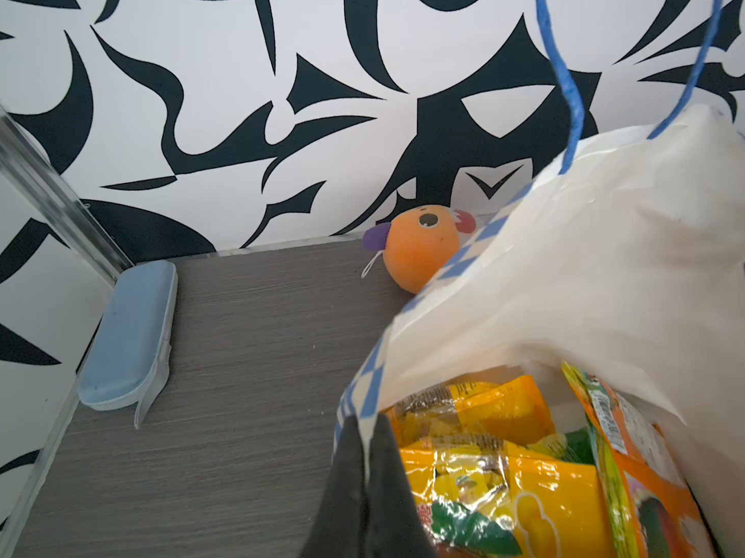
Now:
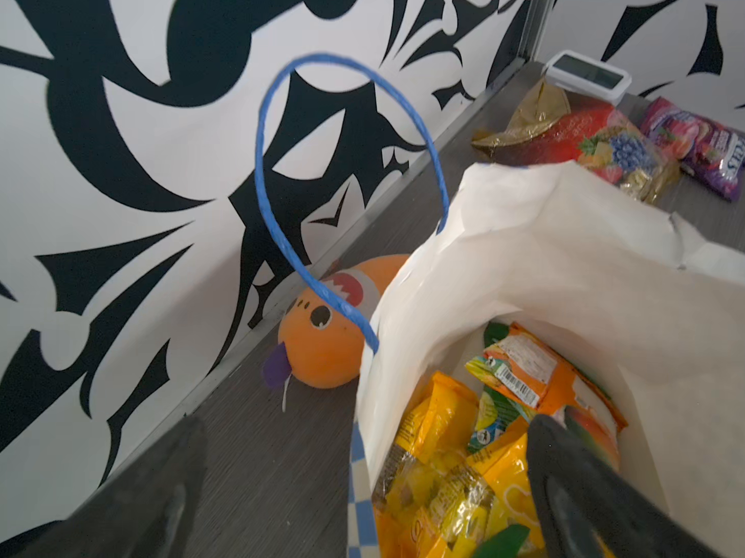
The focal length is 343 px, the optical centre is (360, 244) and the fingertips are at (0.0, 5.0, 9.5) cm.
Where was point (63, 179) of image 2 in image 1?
[334, 10]
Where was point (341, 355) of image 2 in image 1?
[424, 256]
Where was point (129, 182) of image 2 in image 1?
[365, 38]
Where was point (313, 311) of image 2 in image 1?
[424, 214]
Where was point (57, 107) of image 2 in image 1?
out of view
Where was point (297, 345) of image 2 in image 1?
[399, 232]
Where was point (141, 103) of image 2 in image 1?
out of view
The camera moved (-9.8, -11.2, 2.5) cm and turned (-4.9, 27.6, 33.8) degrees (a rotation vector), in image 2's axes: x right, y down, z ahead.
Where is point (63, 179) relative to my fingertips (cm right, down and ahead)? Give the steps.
Match in image 1: (334, 10)
Lens distortion: small, but non-square pixels can throw off triangulation
Estimated depth ≈ 23.3 cm
Right of the camera ≈ -20.2 cm
Down from the camera ≈ -4.1 cm
From the fingertips = (right, down, depth) - fingertips = (-20.2, -4.1, 23.3) - (0.0, 5.0, 9.5) = (-20.2, -9.1, 13.8) cm
Would the fingertips close on that exact spot? no
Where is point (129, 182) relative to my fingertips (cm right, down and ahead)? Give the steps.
Match in image 1: (365, 38)
Lens distortion: small, but non-square pixels can throw off triangulation
Estimated depth ≈ 26.7 cm
Right of the camera ≈ -18.0 cm
Down from the camera ≈ -4.5 cm
From the fingertips = (right, down, depth) - fingertips = (-18.0, -4.5, 26.7) - (0.0, 5.0, 9.5) = (-18.0, -9.5, 17.2) cm
Would the fingertips close on that exact spot? no
